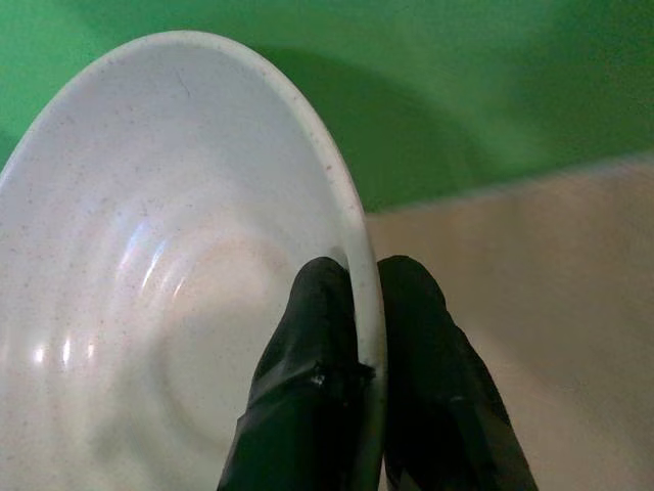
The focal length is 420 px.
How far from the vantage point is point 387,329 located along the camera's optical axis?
0.227 feet

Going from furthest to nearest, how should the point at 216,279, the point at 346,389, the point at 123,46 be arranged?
the point at 216,279 → the point at 123,46 → the point at 346,389

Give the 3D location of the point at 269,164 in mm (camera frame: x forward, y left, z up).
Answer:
(117, 16, 22)

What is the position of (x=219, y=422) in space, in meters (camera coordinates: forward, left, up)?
(0.137, 0.035, -0.059)

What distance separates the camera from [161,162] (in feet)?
0.480

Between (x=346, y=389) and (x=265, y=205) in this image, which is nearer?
(x=346, y=389)

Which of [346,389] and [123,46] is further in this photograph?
[123,46]

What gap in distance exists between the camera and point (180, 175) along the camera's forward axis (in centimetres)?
14.6

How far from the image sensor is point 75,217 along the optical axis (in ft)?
0.520

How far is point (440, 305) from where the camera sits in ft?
0.240

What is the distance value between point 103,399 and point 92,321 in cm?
3.0

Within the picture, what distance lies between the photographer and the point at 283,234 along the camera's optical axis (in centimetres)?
12.4

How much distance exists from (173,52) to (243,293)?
7.3 centimetres

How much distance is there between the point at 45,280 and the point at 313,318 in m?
0.140

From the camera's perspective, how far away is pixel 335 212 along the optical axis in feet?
0.233

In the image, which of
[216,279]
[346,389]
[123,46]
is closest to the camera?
[346,389]

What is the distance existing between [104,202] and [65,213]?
0.016 metres

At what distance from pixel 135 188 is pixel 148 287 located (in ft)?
0.124

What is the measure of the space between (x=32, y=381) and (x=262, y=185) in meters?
0.120

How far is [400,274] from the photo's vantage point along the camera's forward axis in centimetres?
7.9

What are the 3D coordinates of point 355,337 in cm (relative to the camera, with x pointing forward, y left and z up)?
(6.9, -0.5, -1.6)

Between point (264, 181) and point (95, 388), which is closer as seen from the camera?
point (264, 181)

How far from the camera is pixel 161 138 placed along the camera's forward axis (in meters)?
0.141
